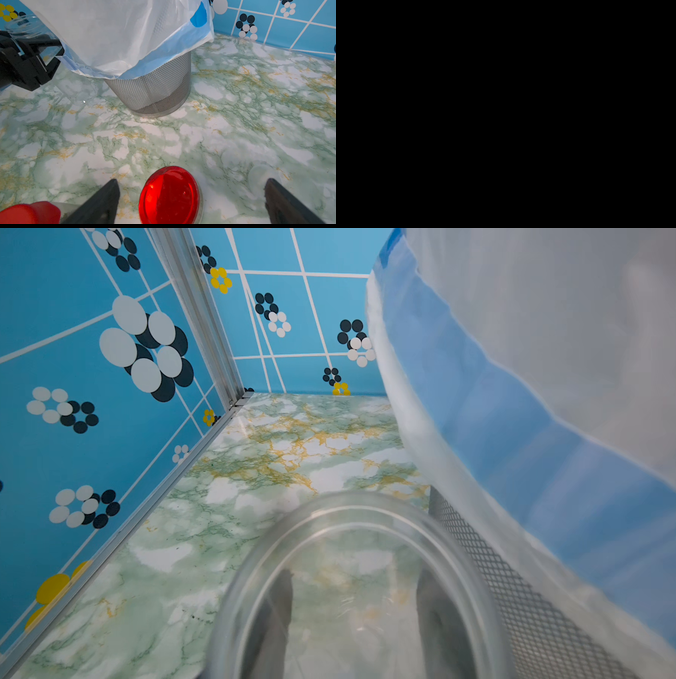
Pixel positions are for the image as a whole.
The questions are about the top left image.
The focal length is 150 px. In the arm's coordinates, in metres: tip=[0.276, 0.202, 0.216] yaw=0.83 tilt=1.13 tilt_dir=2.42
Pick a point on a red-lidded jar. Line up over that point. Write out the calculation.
Red-lidded jar: at (170, 202)
Spot straight below the gripper: (191, 202)
Gap right in the picture ≈ -0.021 m
Gap up in the picture ≈ 0.000 m
Picture right, in the arm's axes = (cos(yaw), sin(yaw)) = (cos(0.83), sin(0.83)) = (0.675, 0.738)
Picture up, in the arm's axes = (-sin(yaw), cos(yaw)) = (-0.738, 0.675)
Move = gap right * picture right + gap up * picture up = -0.021 * (0.675, 0.738) + 0.000 * (-0.738, 0.675) = (-0.014, -0.015) m
Goal = tip + move = (0.276, 0.202) + (-0.014, -0.015) = (0.262, 0.187) m
Distance to move = sqrt((-0.014)^2 + (-0.015)^2) = 0.021 m
Lined up before the move (within 0.02 m)? 0.021 >= 0.02, so no
